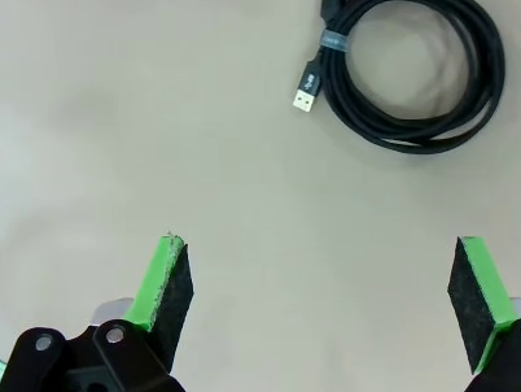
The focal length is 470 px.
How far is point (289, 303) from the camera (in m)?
0.359
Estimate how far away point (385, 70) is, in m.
0.323
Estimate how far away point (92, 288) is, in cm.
39.1
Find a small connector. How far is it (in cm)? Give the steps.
Location: (311, 82)
Endpoints: (300, 108), (318, 63)
Apparent size = √((318 − 300)² + (108 − 63)²) = 48 px
True size ≈ 3.3 cm
Distance = focal length × true size ÷ apparent size = 470 × 3.3 ÷ 48 = 32.3 cm
